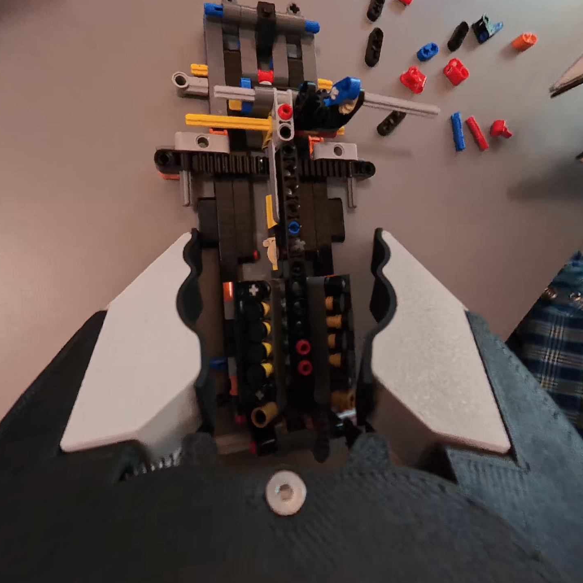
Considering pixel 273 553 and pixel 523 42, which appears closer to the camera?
pixel 273 553

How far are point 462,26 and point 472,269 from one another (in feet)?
0.53

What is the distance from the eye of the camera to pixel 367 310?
18.4 cm

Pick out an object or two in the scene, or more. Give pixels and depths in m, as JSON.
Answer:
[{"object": "partly built lego chassis", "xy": [260, 111], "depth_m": 0.135}, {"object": "grey table", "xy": [24, 170], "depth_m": 0.126}]

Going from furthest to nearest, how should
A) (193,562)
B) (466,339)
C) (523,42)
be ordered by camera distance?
1. (523,42)
2. (466,339)
3. (193,562)

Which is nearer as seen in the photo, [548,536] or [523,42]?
[548,536]

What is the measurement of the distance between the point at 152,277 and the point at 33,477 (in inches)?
2.24

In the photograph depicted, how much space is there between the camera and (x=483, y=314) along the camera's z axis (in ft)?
0.71

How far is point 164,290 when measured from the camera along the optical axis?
0.317 feet

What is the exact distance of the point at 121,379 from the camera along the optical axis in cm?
7.2

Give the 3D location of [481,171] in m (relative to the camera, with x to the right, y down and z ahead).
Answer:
(0.129, -0.083, 0.217)

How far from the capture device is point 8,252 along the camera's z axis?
12.5 centimetres

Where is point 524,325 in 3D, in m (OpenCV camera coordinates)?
(0.165, 0.022, 0.236)

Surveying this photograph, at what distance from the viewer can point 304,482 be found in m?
0.05

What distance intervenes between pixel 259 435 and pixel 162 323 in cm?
7.0

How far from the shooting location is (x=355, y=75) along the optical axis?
0.595 ft

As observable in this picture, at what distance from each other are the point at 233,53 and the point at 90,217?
10.0 centimetres

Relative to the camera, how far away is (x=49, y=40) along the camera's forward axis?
12.8 centimetres
